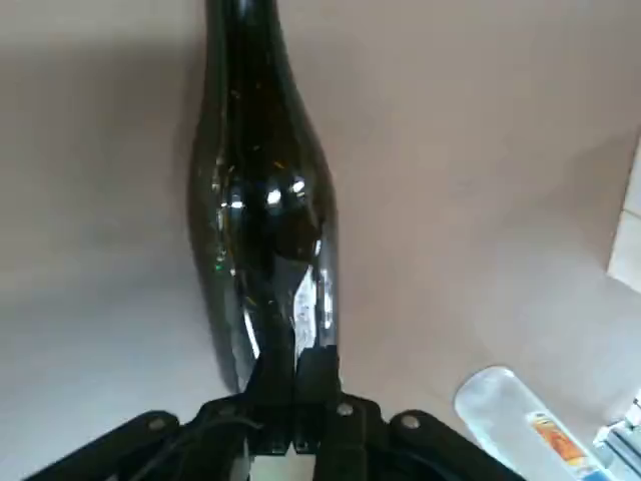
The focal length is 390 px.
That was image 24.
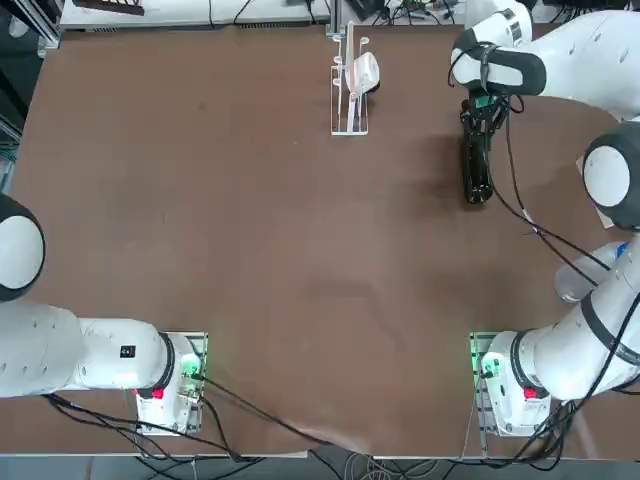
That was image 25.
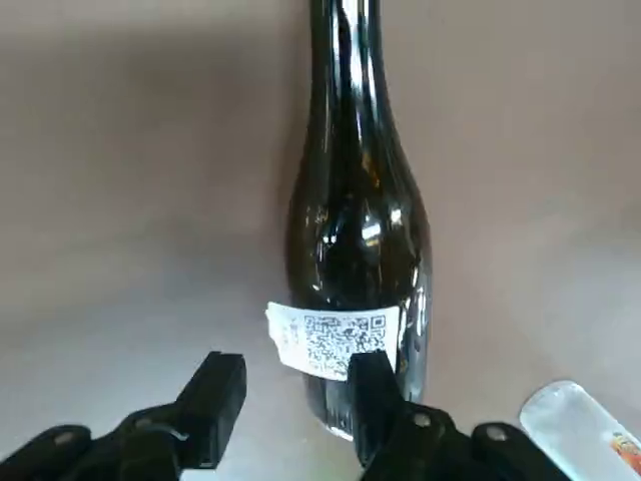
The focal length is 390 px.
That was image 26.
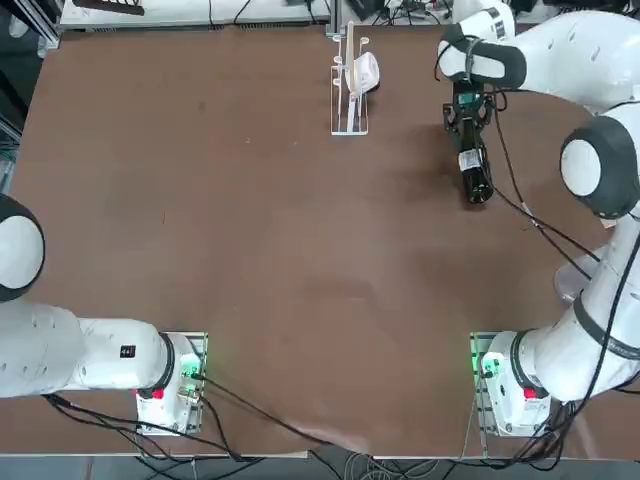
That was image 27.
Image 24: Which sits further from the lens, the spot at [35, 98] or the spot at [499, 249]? the spot at [499, 249]
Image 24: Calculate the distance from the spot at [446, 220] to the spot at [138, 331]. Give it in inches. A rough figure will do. roughly 10 in
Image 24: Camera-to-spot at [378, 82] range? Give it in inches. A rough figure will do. roughly 10 in
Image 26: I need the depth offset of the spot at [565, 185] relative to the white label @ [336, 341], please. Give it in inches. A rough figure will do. roughly 4 in
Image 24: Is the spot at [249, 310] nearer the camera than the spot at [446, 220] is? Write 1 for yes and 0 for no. 1
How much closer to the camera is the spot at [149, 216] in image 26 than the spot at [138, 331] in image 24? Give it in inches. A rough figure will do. 2 in
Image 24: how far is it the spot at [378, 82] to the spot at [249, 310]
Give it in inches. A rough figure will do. roughly 6 in
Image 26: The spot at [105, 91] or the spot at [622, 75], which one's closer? the spot at [105, 91]
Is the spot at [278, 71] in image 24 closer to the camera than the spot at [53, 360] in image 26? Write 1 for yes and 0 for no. 1
